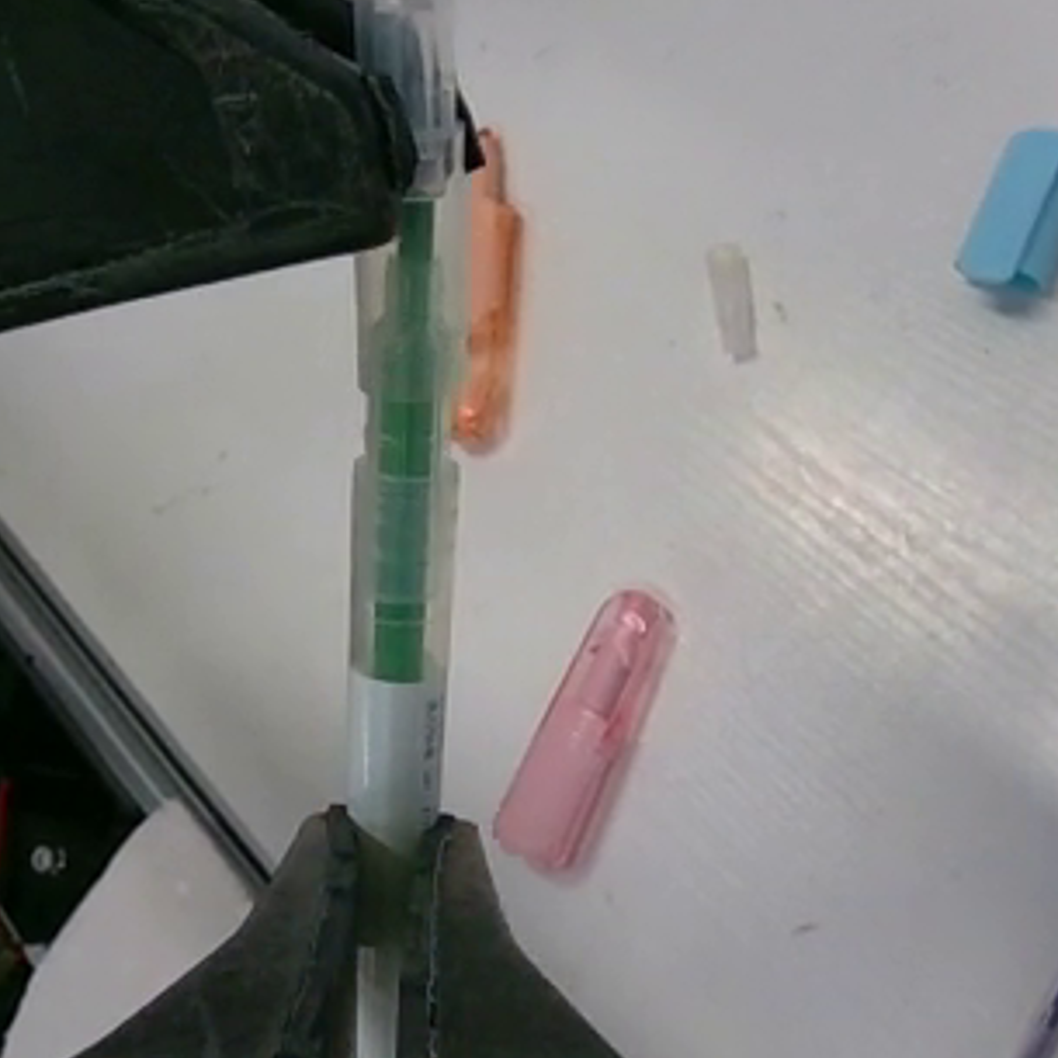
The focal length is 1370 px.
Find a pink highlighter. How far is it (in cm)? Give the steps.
Location: (581, 726)
Edge pixels: (529, 862), (651, 593)
Size in pixels = √((651 - 529)² + (862 - 593)²) = 295 px
Physical size ≈ 8.6 cm
Distance = focal length · physical size / size in pixels = 1370 · 8.6 / 295 = 39.9 cm
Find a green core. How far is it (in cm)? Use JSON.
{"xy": [404, 515], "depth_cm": 12.7}
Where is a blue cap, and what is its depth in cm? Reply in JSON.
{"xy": [1028, 209], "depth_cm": 34.7}
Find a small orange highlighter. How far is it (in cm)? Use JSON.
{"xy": [494, 289], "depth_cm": 44.7}
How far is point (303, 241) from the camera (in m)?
0.111
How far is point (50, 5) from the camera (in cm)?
10.7
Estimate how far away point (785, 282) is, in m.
0.398
